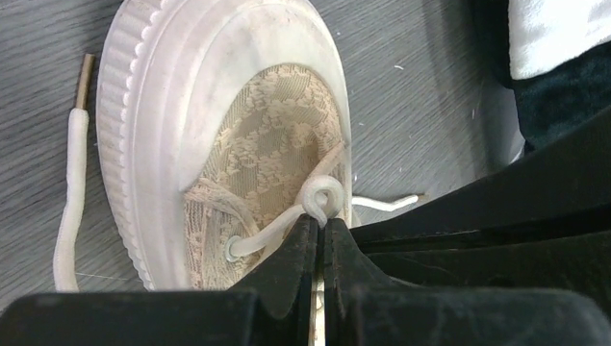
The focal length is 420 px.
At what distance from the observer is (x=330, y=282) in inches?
3.35

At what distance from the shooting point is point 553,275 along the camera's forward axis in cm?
9.5

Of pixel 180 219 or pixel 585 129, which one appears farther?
pixel 180 219

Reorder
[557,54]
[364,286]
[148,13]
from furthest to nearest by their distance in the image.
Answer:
[557,54] > [148,13] > [364,286]

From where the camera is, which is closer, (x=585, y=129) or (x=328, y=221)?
(x=585, y=129)

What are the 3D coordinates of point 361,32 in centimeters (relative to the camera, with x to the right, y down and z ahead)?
(3.2, -7.9, 23.2)

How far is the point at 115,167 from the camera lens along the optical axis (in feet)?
0.442

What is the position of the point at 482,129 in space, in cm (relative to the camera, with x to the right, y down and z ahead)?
(16.3, -4.0, 37.3)

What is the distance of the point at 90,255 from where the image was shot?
15.5 cm

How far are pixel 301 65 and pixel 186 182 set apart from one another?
5.3cm

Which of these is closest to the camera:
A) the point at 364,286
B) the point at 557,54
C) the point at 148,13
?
the point at 364,286

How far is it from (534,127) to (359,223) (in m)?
0.147

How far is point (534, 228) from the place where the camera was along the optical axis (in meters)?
0.104

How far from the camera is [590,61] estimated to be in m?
0.264

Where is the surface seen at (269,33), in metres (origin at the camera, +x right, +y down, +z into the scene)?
(-0.011, -0.042, 0.126)

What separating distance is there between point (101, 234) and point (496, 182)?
0.137 metres

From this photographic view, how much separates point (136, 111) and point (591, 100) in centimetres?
29.7

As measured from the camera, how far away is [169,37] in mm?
117

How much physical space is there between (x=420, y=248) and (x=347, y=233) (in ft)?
0.093

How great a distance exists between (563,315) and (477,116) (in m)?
0.358

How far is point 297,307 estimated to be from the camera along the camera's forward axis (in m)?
0.069

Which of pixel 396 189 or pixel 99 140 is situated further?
pixel 396 189

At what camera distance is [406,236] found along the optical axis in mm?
135
